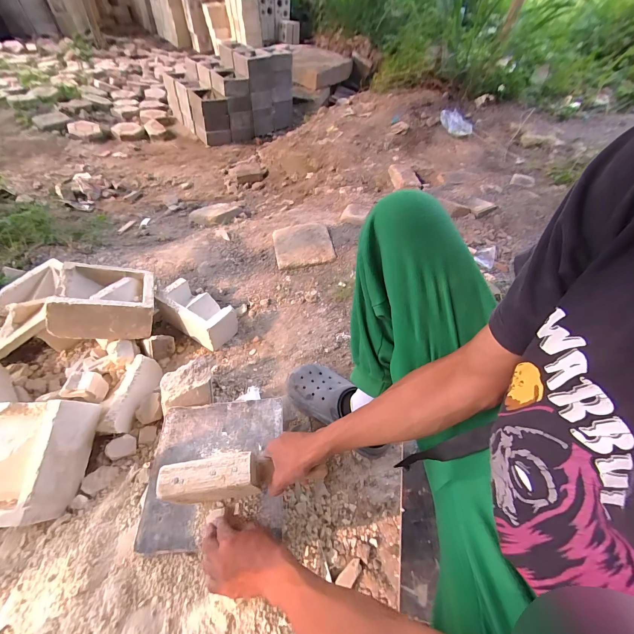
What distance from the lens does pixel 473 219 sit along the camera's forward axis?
3.949 ft

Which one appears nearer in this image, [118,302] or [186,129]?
[118,302]

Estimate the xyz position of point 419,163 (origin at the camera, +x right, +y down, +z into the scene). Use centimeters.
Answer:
(52.8, -78.8, 149.9)

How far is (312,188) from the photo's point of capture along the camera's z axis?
60.89 inches

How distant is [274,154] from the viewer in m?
1.81

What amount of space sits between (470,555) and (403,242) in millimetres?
360

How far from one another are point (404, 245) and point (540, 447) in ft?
0.85

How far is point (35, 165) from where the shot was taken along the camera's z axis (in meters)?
1.54

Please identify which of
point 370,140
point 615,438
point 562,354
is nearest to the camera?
point 615,438

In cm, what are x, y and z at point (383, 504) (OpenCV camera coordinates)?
(13.3, 37.3, 57.9)

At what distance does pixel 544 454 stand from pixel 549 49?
282.2cm

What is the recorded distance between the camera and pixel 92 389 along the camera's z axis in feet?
2.14

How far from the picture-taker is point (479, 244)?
112.9cm

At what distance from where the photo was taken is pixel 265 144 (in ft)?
6.96

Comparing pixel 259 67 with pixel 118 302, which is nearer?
pixel 118 302

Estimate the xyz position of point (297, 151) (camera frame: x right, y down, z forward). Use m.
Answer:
(-0.105, -0.915, 1.609)

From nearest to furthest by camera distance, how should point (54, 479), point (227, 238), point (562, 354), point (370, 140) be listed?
point (562, 354) → point (54, 479) → point (227, 238) → point (370, 140)

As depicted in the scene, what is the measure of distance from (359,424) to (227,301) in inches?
24.93

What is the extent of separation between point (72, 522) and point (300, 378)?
1.568 ft

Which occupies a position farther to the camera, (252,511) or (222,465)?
(252,511)

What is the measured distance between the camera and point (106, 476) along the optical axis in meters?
0.57

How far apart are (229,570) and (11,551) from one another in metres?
0.42

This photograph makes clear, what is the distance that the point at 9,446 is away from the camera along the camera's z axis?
53.5cm
